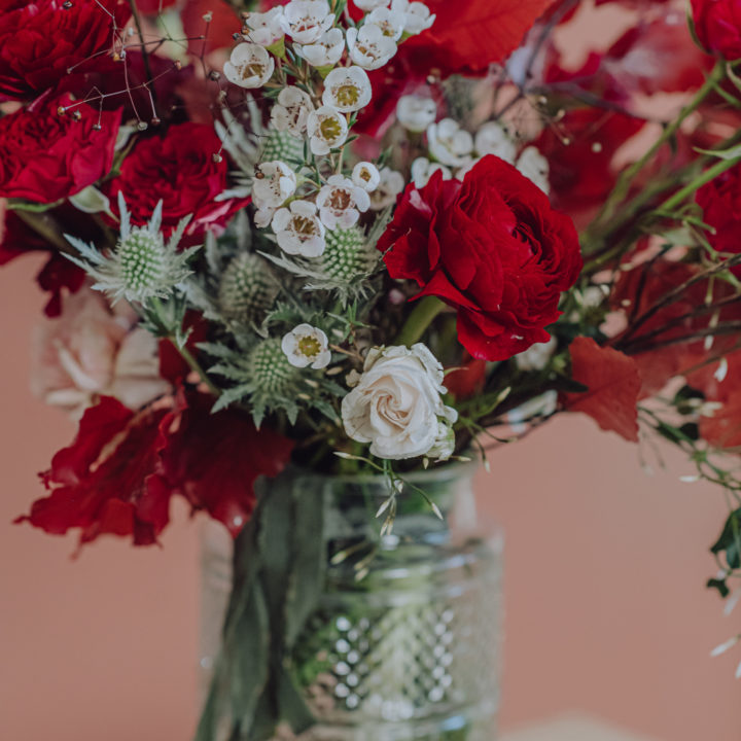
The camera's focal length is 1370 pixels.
Relative to the camera, the red autumn leaf seen at column 107, row 479 sits at a depth of 43cm.
In the depth comparison of pixel column 458, row 156 and pixel column 403, row 216, the closer one is pixel column 403, row 216.
The distance from the camera to the red leaf with veins seen at column 221, row 459 is 44cm.
Judging by eye, the glass jar vase is 47cm from the camera.
The depth at pixel column 373, row 587 is 47cm.
The estimated depth of pixel column 248, row 466 from the camera is 44cm.
